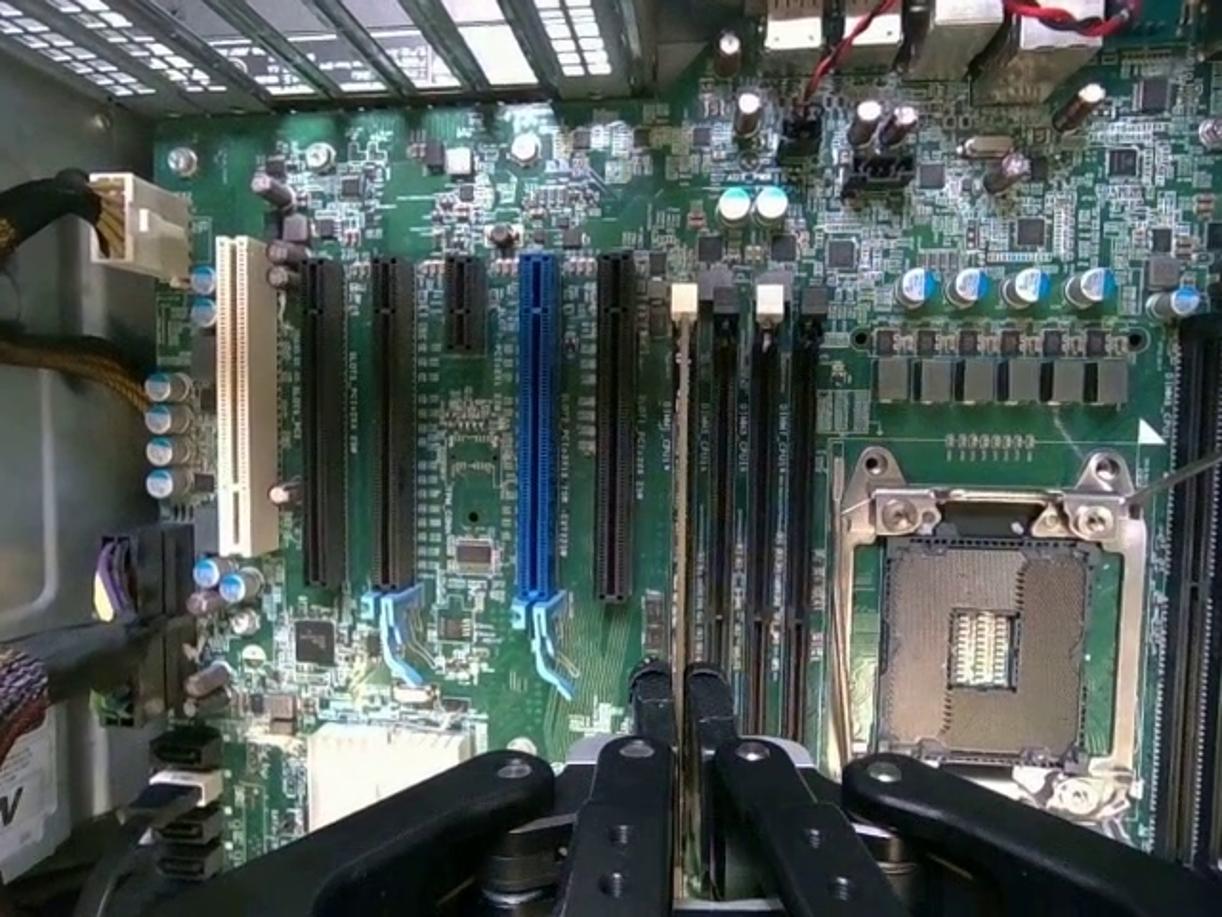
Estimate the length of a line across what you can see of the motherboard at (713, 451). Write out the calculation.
True span ≈ 27.0 cm
Edge pixels: (157, 461), (1182, 443)
Apparent span = sqrt((1182 - 157)^2 + (461 - 443)^2) = 1025 px
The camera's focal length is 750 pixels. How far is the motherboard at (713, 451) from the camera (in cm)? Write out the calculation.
Depth = focal length * true span / apparent span = 750 * 27.0 / 1025 = 19.8 cm
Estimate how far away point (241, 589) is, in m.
0.210
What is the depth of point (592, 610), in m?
0.205
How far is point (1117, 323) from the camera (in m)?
0.185
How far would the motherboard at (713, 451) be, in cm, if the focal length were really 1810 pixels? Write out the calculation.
Depth = focal length * true span / apparent span = 1810 * 27.0 / 1025 = 47.7 cm
